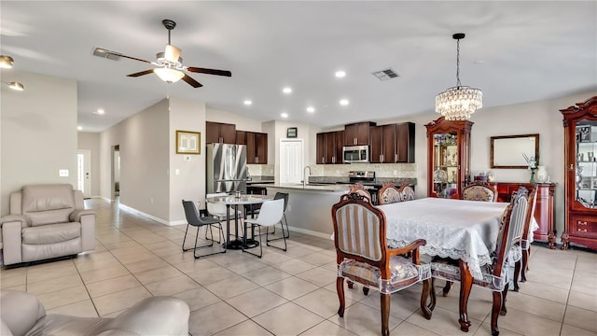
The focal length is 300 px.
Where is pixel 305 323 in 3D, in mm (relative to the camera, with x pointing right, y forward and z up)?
(54, 2299, -1204)

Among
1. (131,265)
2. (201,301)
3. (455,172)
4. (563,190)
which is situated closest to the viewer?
(201,301)

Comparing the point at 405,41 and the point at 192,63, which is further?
the point at 192,63

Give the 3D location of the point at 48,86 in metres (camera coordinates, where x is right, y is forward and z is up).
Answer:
(-3.78, 4.47, 1.23)

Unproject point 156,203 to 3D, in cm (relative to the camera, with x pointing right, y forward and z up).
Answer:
(-312, 650, -79)

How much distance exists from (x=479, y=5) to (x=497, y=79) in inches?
87.3

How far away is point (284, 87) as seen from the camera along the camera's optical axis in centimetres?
498

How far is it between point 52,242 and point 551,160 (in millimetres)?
7422

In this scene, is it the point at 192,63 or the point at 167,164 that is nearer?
the point at 192,63

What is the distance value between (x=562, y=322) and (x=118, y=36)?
15.8ft

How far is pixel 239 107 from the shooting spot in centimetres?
676

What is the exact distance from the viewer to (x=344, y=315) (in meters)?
2.42

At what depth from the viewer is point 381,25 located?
9.21ft

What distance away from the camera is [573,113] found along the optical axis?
4.34m

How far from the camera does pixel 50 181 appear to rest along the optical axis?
4.51 metres

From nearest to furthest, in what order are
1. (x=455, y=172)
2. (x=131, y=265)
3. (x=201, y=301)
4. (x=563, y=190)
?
(x=201, y=301) → (x=131, y=265) → (x=563, y=190) → (x=455, y=172)

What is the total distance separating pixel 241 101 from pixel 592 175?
19.6 ft

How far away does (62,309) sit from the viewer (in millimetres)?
2518

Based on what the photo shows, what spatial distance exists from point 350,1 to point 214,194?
4.86m

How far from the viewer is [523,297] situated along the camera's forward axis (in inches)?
109

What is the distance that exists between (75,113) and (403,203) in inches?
202

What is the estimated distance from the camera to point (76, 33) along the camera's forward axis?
10.2 feet

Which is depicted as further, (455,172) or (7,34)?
(455,172)
